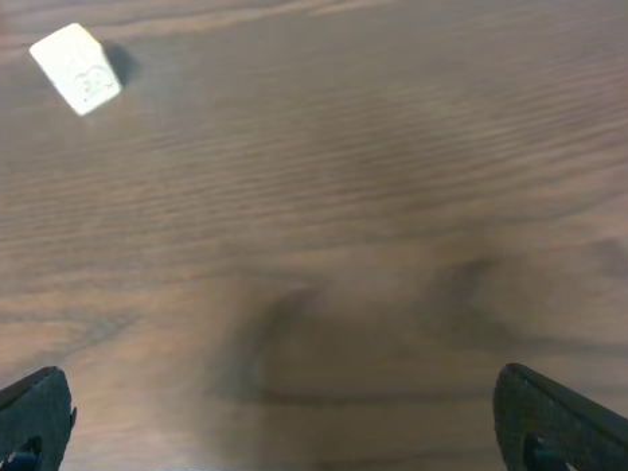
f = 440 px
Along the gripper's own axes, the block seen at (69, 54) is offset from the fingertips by 110 millimetres to the left, 65 millimetres up and 177 millimetres forward.
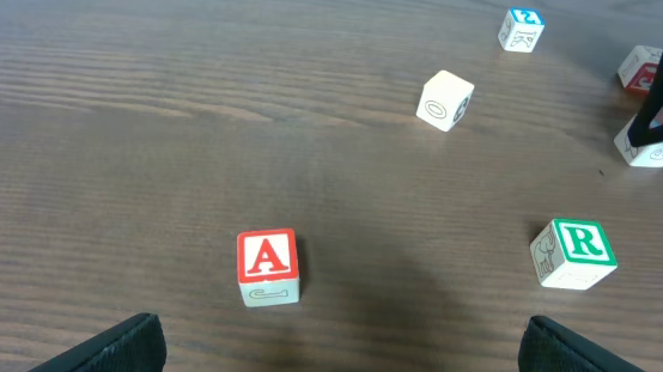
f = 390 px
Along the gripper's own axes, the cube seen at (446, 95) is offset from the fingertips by 80 millimetres to the right, 14 millimetres up and 224 millimetres forward.
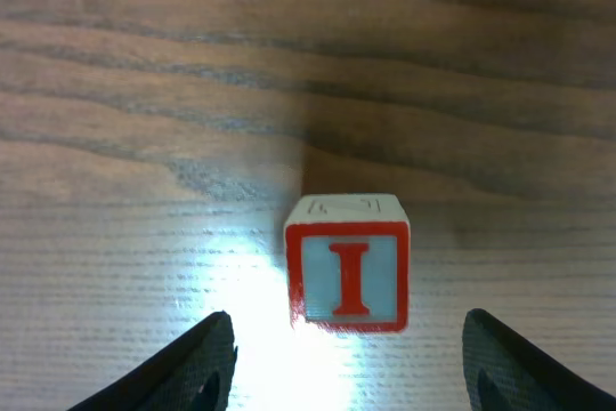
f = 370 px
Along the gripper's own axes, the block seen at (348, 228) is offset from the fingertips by 1 millimetre to the right, 30 millimetres up and 5 millimetres forward.
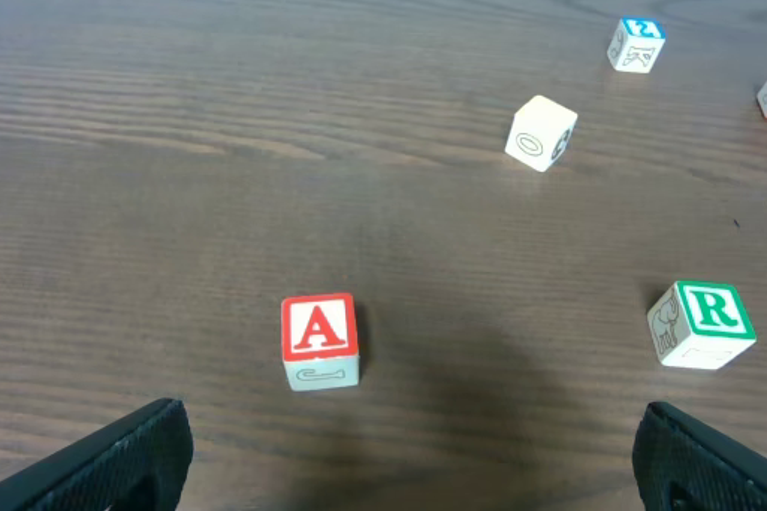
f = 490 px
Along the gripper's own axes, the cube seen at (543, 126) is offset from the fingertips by 80 millimetres to the right, 14 millimetres up and 224 millimetres forward.
